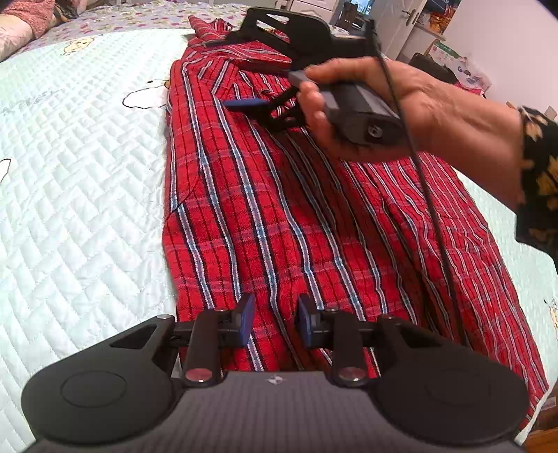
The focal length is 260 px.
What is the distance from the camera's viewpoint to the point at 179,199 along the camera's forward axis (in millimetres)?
157

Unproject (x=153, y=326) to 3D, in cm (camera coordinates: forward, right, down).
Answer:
(8.5, -4.5, 3.4)

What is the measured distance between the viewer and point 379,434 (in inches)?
1.44

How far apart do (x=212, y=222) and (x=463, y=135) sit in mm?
167

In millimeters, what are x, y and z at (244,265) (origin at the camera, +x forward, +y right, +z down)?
(150, -17, 18)

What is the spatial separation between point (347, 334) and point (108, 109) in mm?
309

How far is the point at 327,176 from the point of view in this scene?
0.223 m

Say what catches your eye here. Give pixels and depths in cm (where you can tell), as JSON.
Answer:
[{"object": "pale mint quilted bedspread", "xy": [76, 174], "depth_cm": 16.8}, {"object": "red plaid cotton shirt", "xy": [279, 209]}]

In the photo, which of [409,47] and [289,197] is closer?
[289,197]

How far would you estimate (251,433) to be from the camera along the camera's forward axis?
4.0 centimetres

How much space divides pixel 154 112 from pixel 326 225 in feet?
0.703

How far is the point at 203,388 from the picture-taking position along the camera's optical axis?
0.054 m

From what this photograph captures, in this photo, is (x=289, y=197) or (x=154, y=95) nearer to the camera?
(x=289, y=197)

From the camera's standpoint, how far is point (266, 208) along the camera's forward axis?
6.28 inches

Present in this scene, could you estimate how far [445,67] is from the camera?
123.5cm

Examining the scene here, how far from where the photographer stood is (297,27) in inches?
6.22

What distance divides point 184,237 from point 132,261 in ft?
0.125

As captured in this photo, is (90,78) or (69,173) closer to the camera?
(69,173)
